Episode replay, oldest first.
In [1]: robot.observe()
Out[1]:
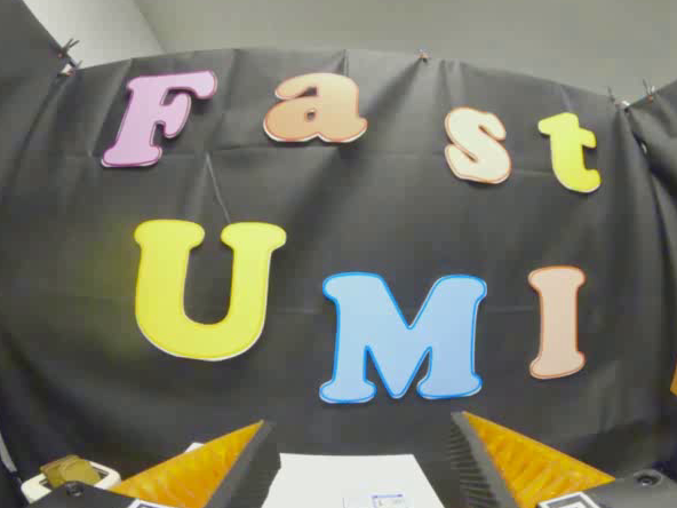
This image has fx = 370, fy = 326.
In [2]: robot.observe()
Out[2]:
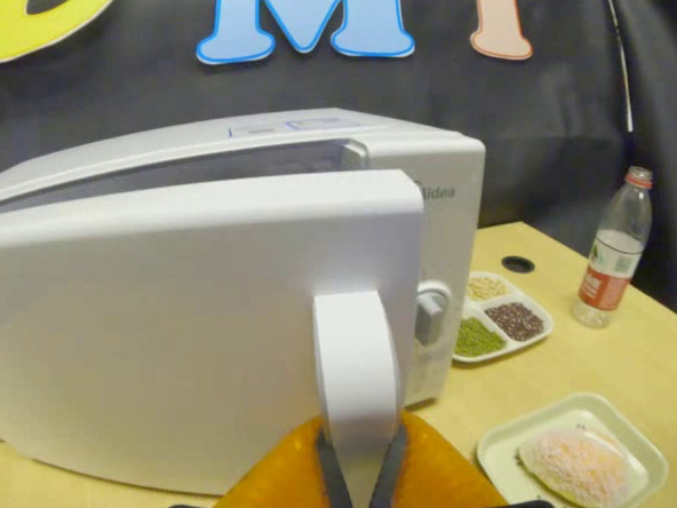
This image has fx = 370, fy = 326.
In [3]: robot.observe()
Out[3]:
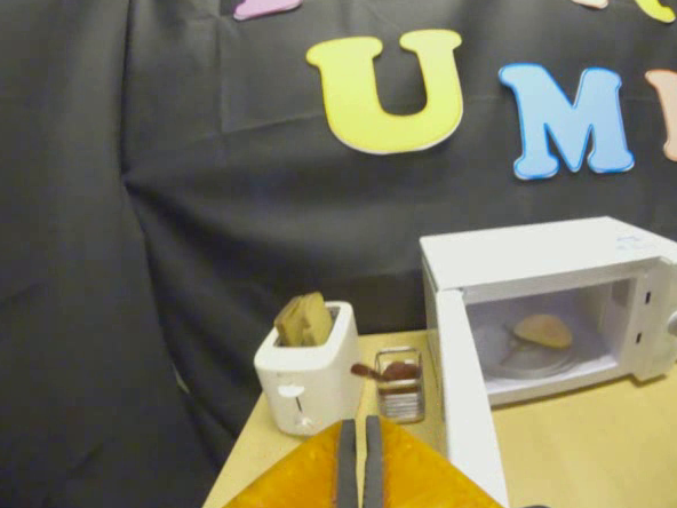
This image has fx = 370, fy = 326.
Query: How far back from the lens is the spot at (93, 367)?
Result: 23.9 in
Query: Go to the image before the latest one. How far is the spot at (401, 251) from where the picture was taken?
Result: 4.9 in
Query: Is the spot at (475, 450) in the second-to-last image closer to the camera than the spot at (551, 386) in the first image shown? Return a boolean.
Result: True
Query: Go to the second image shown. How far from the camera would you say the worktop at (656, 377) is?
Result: 11.8 in
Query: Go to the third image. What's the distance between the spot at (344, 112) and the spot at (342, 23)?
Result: 10.9 in
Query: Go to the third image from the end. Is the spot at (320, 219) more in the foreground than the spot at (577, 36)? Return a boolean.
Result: True
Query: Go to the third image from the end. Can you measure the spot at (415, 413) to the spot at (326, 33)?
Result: 95.3 in
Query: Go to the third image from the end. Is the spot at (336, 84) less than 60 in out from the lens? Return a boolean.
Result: True
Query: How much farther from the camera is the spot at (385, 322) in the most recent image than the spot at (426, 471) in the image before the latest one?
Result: 29.3 in
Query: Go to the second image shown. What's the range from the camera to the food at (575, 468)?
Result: 8.6 in
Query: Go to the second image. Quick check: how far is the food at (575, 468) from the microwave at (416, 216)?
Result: 12.2 in
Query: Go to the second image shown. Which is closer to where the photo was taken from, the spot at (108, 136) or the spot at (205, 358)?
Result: The spot at (205, 358)
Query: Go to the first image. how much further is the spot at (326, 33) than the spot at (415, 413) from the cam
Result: 50.4 in
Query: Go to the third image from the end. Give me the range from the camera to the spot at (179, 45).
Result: 83.5 in
